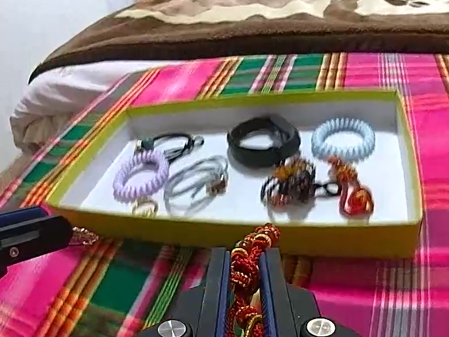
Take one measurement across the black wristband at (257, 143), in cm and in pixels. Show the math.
Physical size ~ 5.8 cm
Edge pixels: (228, 149), (299, 135)
Size in pixels = sqrt((299 - 228)**2 + (149 - 135)**2) = 72 px
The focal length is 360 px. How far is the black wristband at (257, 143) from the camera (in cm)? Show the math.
Distance from the camera = focal length * physical size / size in pixels = 360 * 5.8 / 72 = 29.0 cm
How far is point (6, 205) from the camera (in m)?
0.333
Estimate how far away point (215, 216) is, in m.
0.254
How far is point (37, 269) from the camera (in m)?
0.250
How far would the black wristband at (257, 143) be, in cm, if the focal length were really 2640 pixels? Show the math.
Distance from the camera = focal length * physical size / size in pixels = 2640 * 5.8 / 72 = 212.7 cm
